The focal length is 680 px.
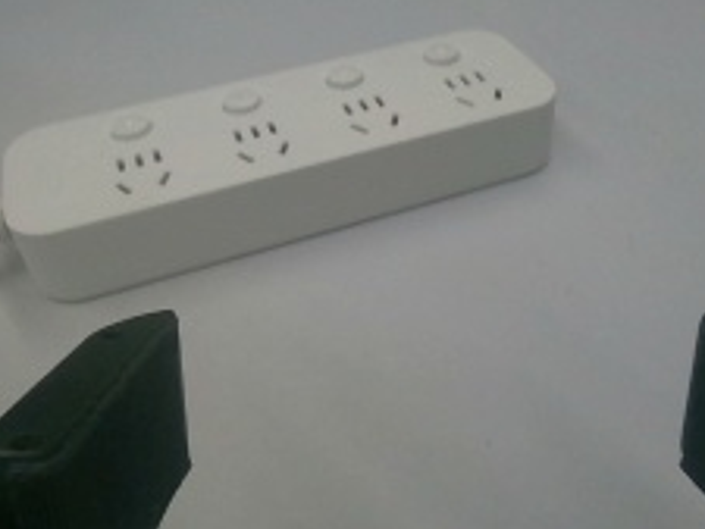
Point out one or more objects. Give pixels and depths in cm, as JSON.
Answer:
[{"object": "strip", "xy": [283, 158], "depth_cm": 23.8}]

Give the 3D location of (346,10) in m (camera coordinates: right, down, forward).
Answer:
(-0.003, -0.143, 0.394)

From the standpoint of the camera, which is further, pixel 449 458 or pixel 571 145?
pixel 571 145

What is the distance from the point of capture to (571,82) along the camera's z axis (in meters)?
0.33

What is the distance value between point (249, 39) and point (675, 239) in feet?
0.80

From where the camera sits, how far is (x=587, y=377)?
204 mm

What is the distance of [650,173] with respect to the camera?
0.897ft

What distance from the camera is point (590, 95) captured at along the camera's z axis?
0.32 meters

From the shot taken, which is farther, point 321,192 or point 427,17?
point 427,17

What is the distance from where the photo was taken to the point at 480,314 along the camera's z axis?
0.22 m

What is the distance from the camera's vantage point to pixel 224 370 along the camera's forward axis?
212mm

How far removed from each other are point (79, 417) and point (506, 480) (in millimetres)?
137

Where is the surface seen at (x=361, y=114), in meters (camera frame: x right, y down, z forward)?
(0.004, -0.055, 0.255)

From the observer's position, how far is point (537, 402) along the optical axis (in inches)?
7.79

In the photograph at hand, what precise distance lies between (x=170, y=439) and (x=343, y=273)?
0.517 feet

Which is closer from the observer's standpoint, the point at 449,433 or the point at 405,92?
the point at 449,433

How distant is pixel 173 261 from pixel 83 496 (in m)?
0.18

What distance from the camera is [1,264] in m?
0.25
